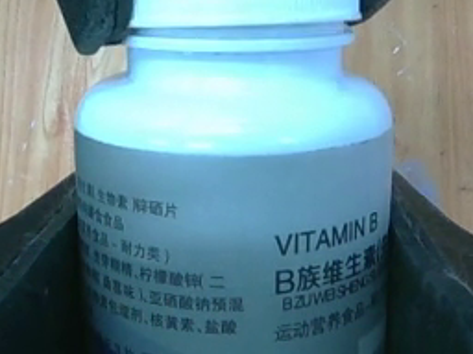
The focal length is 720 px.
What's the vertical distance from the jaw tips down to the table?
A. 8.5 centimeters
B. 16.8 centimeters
B
